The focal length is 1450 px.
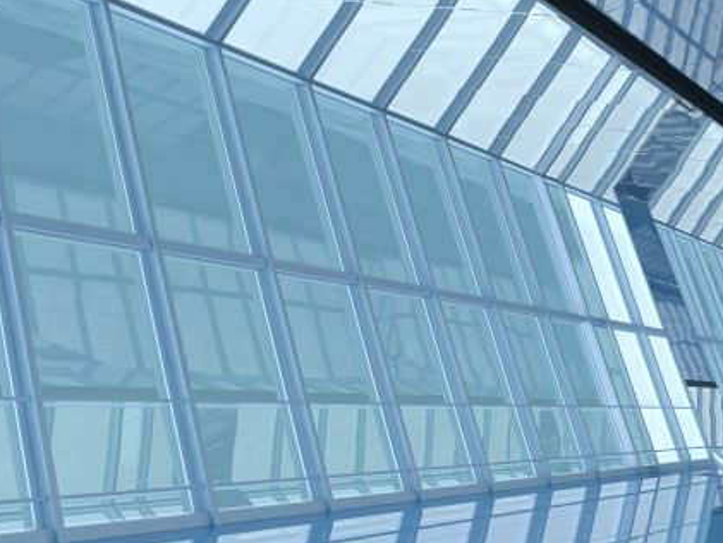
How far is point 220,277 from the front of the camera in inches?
1593

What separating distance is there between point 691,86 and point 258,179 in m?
28.4

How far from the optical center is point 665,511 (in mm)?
14520

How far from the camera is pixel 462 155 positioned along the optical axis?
41397 mm

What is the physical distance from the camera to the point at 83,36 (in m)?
46.4

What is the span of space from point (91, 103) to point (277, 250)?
9.64m

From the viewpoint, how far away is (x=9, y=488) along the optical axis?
44477mm

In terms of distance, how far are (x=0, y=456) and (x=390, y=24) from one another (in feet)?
116

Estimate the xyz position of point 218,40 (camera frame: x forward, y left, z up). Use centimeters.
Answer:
(1449, 143, 231)

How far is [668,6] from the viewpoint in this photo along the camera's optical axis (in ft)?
33.9

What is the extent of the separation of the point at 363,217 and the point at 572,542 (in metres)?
28.4

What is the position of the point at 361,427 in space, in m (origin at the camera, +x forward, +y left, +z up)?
(36.86, 0.05, -3.58)

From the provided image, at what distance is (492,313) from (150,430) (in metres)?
22.9

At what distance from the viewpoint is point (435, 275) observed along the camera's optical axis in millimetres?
38205

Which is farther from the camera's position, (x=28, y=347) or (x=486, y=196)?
(x=486, y=196)

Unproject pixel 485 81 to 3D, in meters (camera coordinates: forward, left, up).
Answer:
(14.24, -1.21, 1.85)

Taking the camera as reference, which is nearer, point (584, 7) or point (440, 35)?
point (584, 7)

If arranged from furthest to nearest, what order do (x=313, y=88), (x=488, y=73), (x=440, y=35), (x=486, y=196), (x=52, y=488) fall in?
(x=486, y=196) > (x=313, y=88) > (x=488, y=73) > (x=440, y=35) > (x=52, y=488)

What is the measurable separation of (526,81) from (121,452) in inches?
1176

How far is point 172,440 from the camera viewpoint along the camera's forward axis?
4048 cm

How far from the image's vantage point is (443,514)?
44.8 ft

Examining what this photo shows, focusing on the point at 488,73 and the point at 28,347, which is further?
the point at 488,73

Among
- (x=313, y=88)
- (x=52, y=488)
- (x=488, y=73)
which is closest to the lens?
(x=52, y=488)
